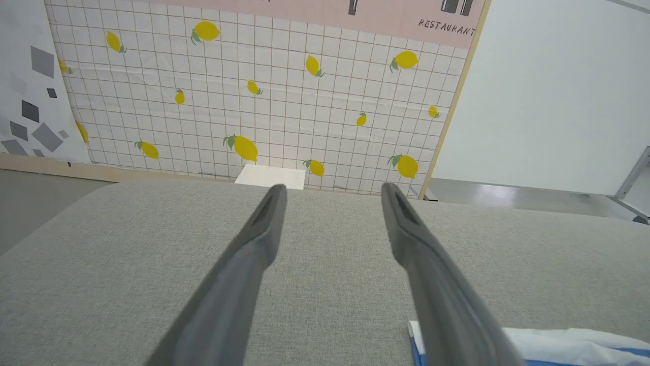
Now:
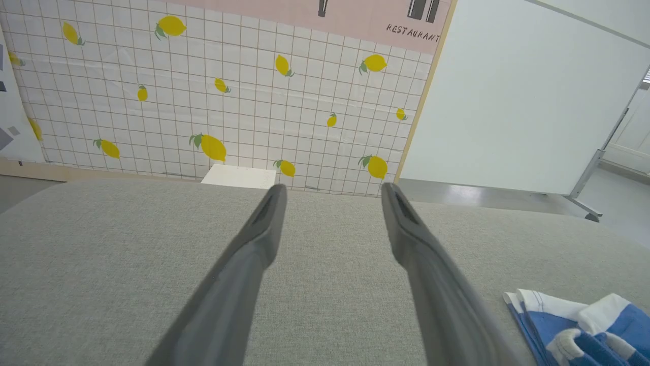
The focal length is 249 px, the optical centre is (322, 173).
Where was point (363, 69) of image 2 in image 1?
[394, 66]
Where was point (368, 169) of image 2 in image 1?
[398, 169]
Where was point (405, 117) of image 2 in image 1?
[437, 114]
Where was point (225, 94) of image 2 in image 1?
[256, 96]
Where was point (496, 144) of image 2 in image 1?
[535, 141]
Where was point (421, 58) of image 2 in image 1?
[455, 53]
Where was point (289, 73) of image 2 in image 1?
[319, 73]
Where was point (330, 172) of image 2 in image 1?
[359, 172]
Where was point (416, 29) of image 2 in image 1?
[450, 23]
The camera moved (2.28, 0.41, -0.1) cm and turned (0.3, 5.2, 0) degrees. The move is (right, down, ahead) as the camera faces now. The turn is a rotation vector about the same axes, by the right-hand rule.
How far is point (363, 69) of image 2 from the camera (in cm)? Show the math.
Same point in image 1: (394, 66)
Lens distortion: small
Without the rotation = (394, 66) rotated by (-0.3, -5.2, 0) degrees = (370, 70)
Parallax in x = 370 - 363 = 7 px, too small to triangulate
Depth by eye ≈ 77.3 cm
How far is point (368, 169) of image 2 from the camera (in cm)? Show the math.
Same point in image 1: (398, 169)
Lens distortion: small
Without the rotation = (398, 169) rotated by (-0.3, -5.2, 0) degrees = (374, 170)
Parallax in x = 374 - 368 = 6 px, too small to triangulate
Depth by eye ≈ 93.8 cm
